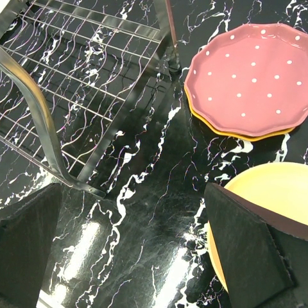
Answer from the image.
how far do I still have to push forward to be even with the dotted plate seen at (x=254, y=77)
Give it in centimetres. 26.0
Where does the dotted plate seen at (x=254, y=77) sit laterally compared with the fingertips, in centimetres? 18.7 to the right
